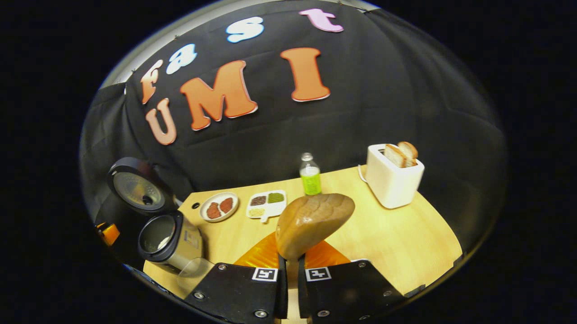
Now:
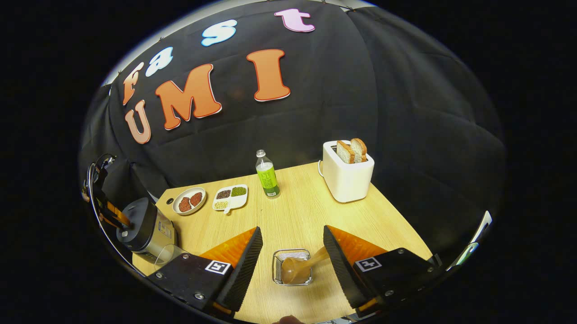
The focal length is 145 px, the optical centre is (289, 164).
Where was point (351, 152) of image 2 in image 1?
[403, 156]
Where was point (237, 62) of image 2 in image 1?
[271, 59]
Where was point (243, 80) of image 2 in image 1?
[278, 79]
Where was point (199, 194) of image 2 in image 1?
[230, 200]
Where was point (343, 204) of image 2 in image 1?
[390, 210]
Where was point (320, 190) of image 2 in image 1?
[365, 196]
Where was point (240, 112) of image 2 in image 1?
[275, 112]
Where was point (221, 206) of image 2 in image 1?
[256, 213]
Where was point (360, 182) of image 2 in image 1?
[411, 186]
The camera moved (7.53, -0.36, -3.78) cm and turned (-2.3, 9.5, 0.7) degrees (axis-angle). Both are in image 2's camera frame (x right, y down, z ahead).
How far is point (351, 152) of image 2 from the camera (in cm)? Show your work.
In image 1: (403, 156)
Lens distortion: too large to triangulate
Depth by eye ≈ 39.2 cm
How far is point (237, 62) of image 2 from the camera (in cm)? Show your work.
In image 1: (271, 59)
Lens distortion: too large to triangulate
Depth by eye ≈ 46.8 cm
